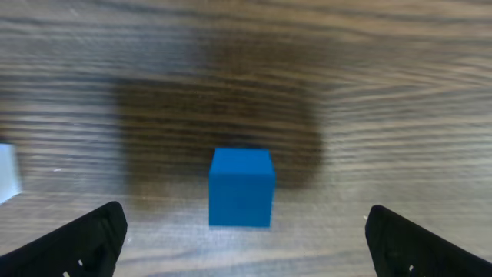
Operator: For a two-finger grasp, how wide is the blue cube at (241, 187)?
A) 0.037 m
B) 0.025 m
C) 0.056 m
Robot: B)
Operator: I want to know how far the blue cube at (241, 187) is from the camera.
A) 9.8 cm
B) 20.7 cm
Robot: A)
